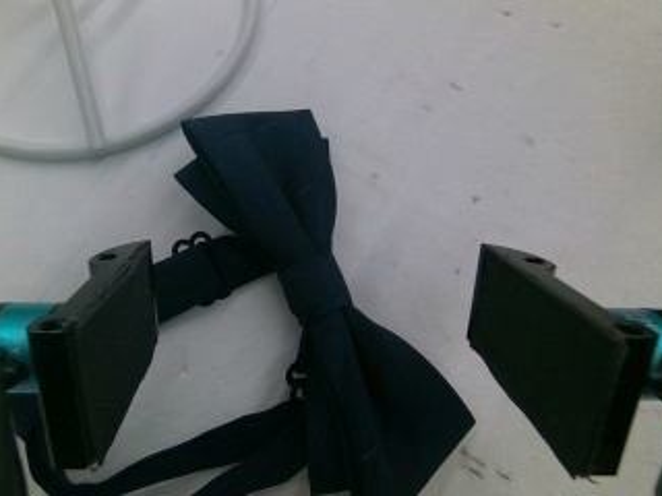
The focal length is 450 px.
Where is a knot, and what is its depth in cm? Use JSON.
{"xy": [313, 282], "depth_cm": 12.5}
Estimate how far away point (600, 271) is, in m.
0.149
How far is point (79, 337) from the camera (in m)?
0.065
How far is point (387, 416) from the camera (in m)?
0.120
